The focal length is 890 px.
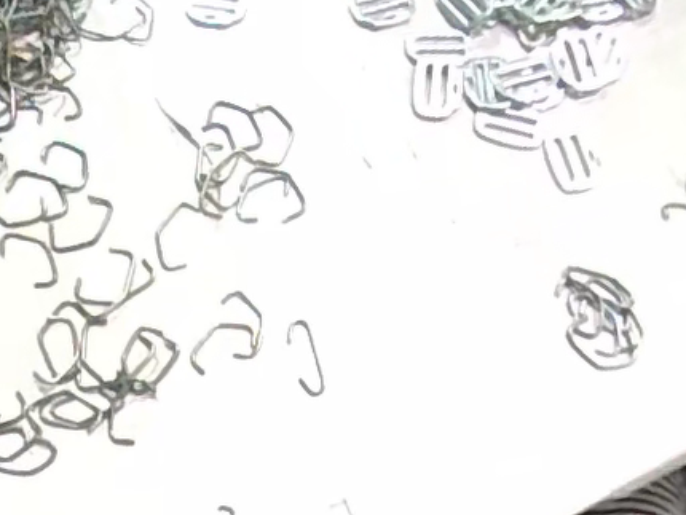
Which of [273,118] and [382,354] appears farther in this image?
[273,118]

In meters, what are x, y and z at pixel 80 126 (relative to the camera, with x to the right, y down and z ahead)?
(-0.133, -0.067, 0.450)

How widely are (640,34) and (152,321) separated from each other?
0.953 feet

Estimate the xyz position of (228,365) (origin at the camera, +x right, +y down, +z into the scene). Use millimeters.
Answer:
(-52, 49, 401)

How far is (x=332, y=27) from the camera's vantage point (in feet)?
1.553

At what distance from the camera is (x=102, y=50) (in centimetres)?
46.9

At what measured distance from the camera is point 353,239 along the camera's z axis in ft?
1.400

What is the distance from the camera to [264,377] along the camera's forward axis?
40.0 centimetres

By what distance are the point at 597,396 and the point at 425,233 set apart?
0.108 meters

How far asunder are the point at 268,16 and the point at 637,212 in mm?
216

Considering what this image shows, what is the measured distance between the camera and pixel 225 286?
0.415m

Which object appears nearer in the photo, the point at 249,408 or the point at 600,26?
the point at 249,408

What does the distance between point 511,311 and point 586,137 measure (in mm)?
101

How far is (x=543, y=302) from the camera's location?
41.5 centimetres

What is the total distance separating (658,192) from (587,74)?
0.234ft

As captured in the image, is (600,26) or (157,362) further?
(600,26)

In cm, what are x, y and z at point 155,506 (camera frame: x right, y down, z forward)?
(-8.0, 10.6, 37.7)

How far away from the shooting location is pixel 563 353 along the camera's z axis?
0.403m

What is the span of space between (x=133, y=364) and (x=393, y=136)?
0.169 metres

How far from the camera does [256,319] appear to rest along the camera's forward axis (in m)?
0.409

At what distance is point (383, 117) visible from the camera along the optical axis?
1.477 ft
